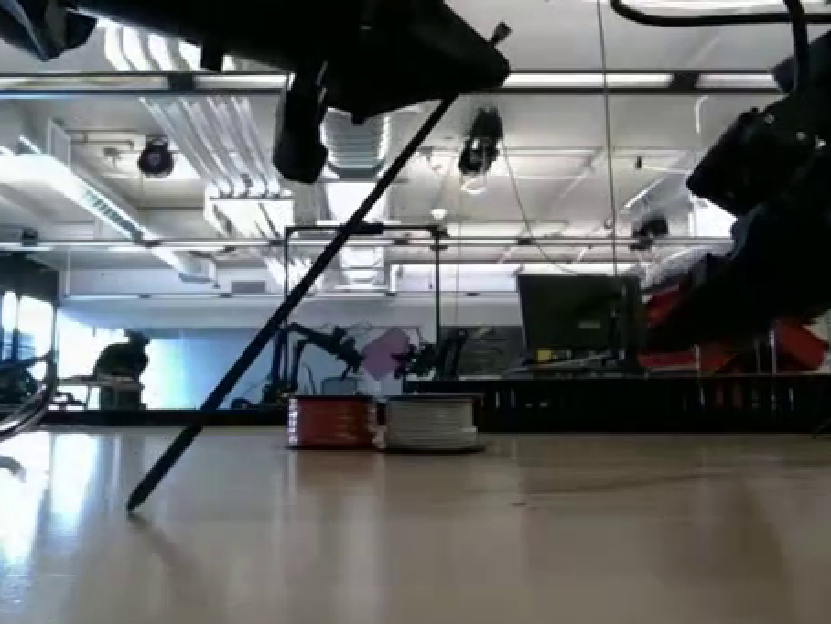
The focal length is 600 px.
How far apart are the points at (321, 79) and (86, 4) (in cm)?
11.0
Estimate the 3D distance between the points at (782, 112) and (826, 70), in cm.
4.9
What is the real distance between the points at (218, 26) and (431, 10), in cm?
10.0
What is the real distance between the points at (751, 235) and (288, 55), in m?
0.25
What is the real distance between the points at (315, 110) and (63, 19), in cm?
12.7
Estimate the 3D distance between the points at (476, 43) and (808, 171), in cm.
16.6
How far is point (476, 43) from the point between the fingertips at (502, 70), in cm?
2.3
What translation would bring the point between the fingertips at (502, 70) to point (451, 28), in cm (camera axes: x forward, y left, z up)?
-2.3, 2.9, 1.0
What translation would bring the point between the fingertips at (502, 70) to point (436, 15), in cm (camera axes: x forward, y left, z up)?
-2.5, 3.6, 1.5
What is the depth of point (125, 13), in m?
0.25
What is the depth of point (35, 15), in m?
0.22
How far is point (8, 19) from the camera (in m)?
0.27
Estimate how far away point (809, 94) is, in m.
0.35
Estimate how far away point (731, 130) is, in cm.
34.4
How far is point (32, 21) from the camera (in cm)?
22.9
